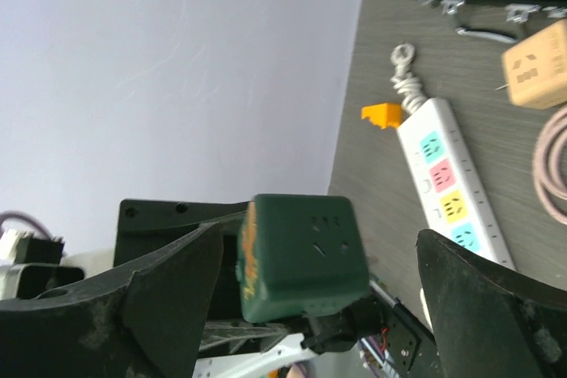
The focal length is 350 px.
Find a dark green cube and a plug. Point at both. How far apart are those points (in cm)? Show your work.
Dark green cube: at (302, 259), depth ≈ 16.3 cm
Plug: at (553, 64), depth ≈ 29.0 cm
Difference in the image plane ≈ 24.8 cm
Depth difference = 29.0 − 16.3 = 12.7 cm
Total distance = √(difference in the image plane² + depth difference²) = √(24.8² + 12.7²) = 27.9 cm
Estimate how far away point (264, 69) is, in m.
0.665
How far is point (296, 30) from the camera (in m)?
0.665
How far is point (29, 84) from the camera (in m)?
0.510
